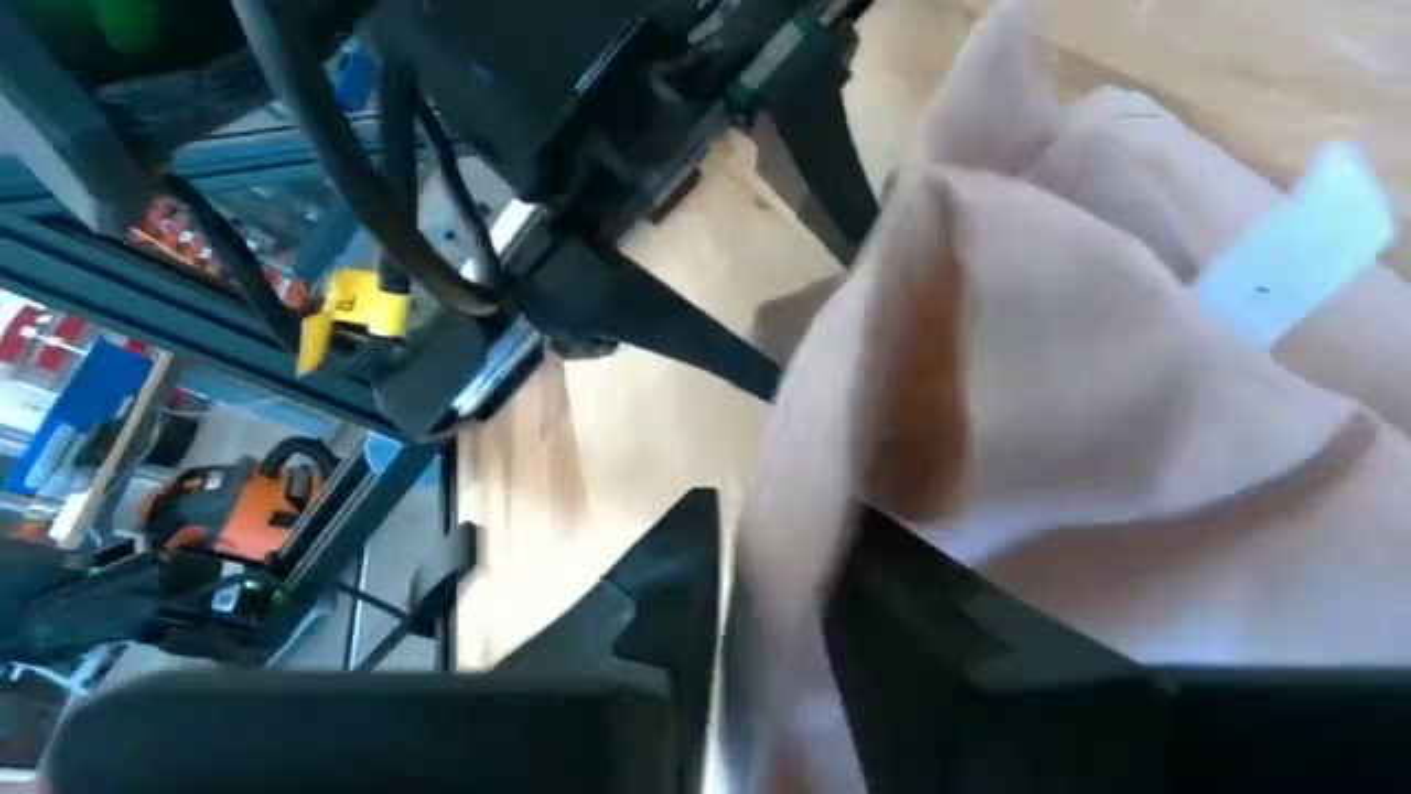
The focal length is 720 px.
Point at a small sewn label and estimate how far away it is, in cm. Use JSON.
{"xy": [1315, 243], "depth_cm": 13.0}
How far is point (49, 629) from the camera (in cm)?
40.3
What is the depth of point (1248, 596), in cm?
11.5
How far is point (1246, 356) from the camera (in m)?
0.123
